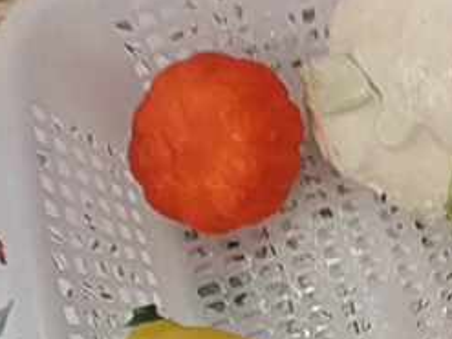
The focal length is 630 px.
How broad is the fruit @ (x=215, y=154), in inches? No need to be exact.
Measured across, the fruit @ (x=215, y=154) comes to 3 inches.
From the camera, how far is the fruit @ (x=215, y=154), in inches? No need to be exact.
Seen from the camera, the fruit @ (x=215, y=154) lies at a depth of 10 inches.
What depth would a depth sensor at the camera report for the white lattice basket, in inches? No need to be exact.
Seen from the camera, the white lattice basket lies at a depth of 12 inches.
